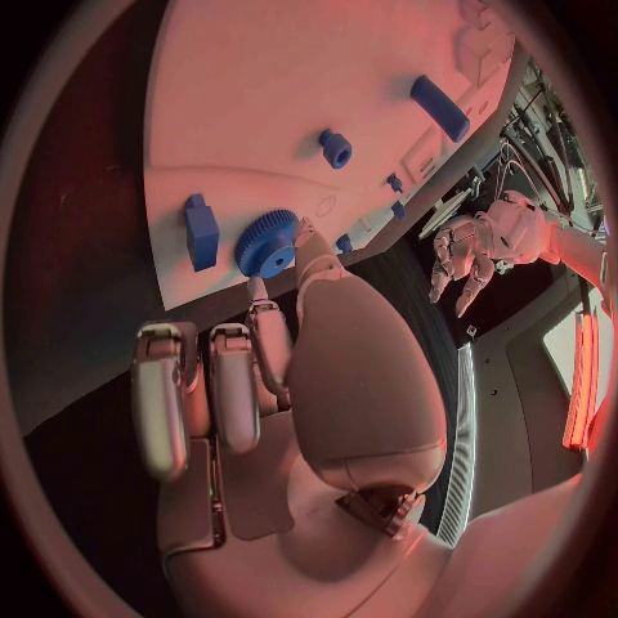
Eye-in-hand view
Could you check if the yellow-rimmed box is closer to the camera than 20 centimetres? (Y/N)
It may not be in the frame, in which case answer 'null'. null
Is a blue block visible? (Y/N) Y
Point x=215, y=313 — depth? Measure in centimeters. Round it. Approx. 20 centimetres
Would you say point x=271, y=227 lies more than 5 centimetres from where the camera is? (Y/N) Y
